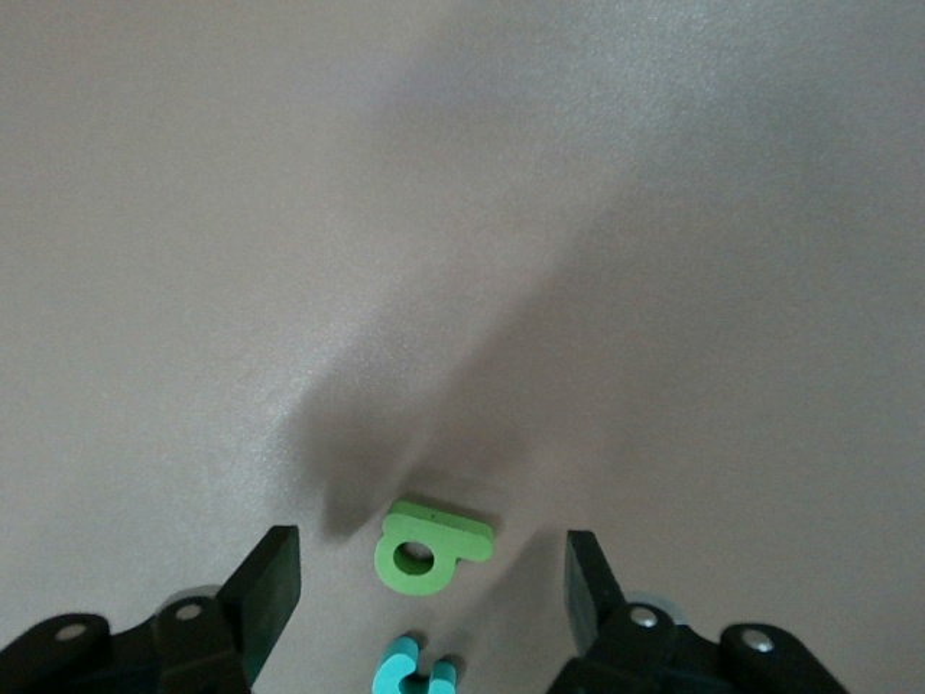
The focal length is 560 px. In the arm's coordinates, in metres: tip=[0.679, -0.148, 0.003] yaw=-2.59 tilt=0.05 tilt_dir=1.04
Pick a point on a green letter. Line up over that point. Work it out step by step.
Green letter: at (429, 545)
Going straight down, the gripper lands at: (431, 565)
Offset right in the image ~ 0.001 m
Offset up in the image ~ 0.007 m
Image right, in the arm's axes = (cos(yaw), sin(yaw)) = (cos(-2.59), sin(-2.59)) = (-0.852, -0.524)
Image up, in the arm's axes = (-sin(yaw), cos(yaw)) = (0.524, -0.852)
Move = offset right * image right + offset up * image up = 0.001 * (-0.852, -0.524) + 0.007 * (0.524, -0.852) = (0.003, -0.006) m
Target = tip + move = (0.679, -0.148) + (0.003, -0.006) = (0.682, -0.154) m
Length of the move = sqrt(0.003**2 + (-0.006)**2) = 0.007 m
Lined up before the move (within 0.02 m)? 0.007 < 0.02, so yes
